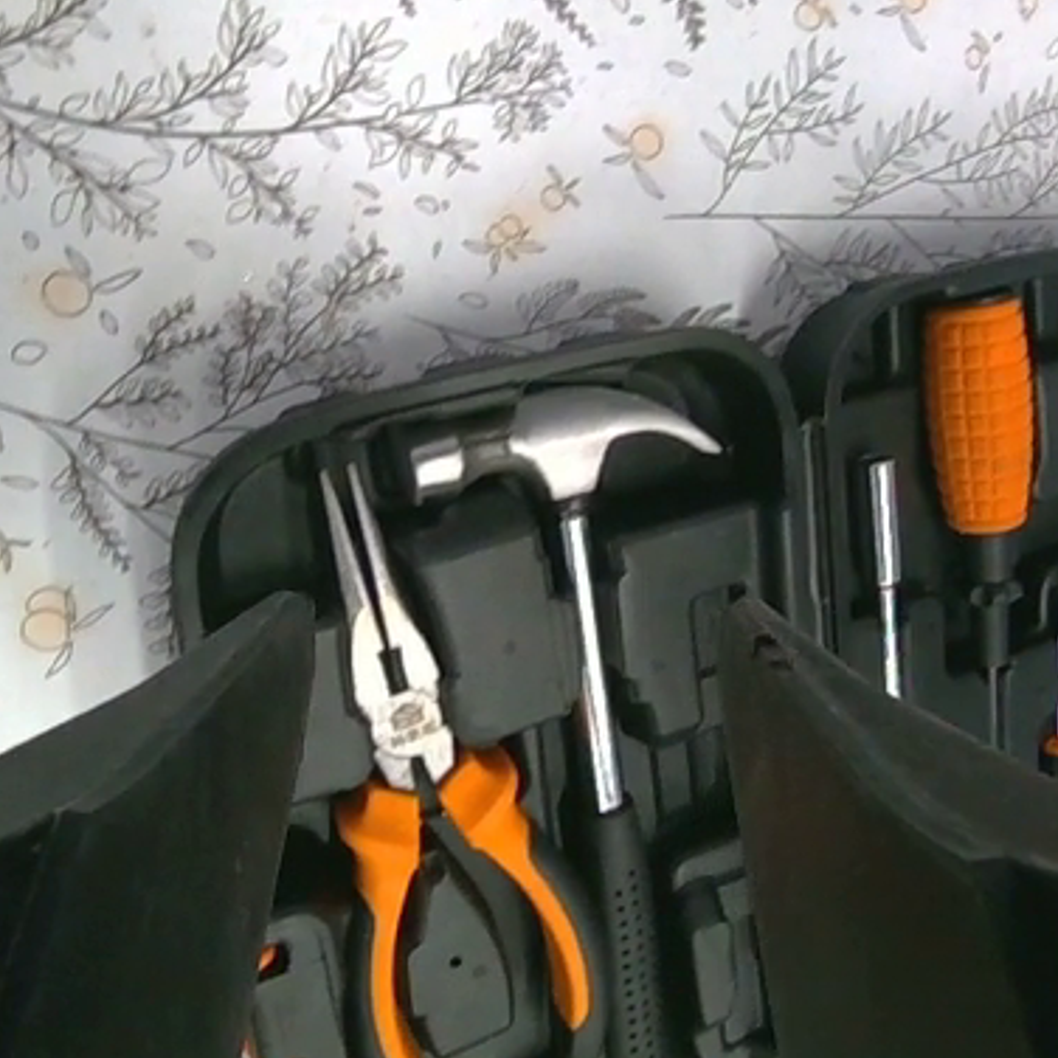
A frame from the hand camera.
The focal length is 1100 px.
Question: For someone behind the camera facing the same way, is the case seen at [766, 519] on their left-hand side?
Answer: no

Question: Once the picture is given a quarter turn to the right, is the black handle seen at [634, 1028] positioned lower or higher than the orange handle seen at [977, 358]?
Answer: higher

